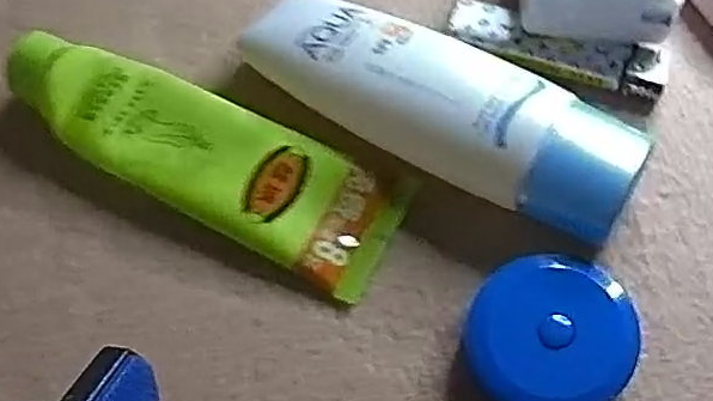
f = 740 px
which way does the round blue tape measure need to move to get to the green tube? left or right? left
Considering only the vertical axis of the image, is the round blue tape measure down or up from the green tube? down
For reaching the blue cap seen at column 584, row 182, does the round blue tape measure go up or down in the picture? up
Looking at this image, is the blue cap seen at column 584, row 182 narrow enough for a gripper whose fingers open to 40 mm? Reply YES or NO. YES.
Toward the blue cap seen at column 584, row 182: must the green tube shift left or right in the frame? right
